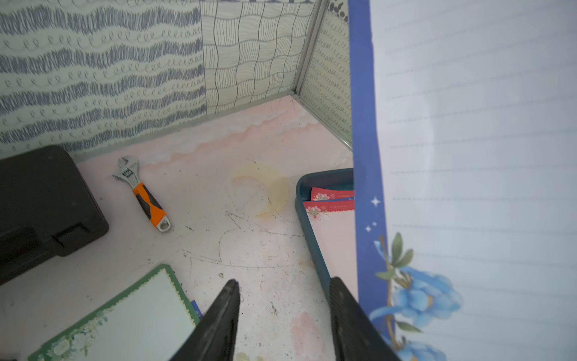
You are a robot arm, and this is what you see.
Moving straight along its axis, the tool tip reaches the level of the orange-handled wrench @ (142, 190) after 0.294 meters.
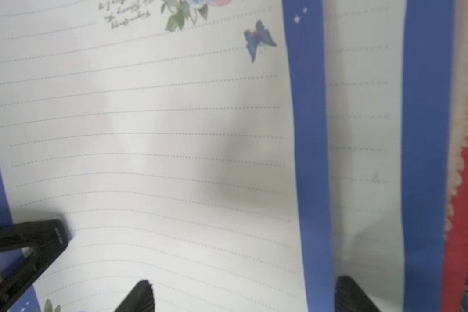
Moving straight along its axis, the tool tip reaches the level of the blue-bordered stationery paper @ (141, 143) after 0.045 meters.
